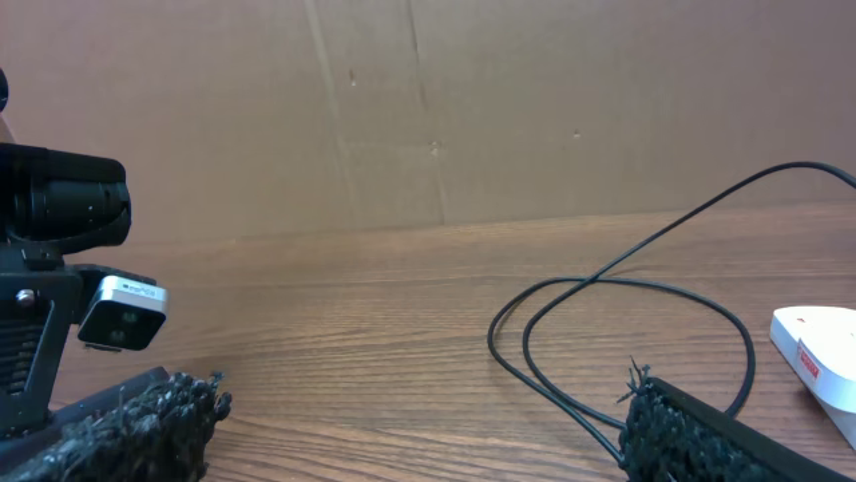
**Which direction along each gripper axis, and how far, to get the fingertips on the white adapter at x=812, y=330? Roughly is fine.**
right: 0.26 metres, down: 0.11 metres and forward: 0.17 metres

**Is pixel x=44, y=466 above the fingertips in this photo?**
no

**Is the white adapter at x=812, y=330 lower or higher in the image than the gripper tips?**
higher

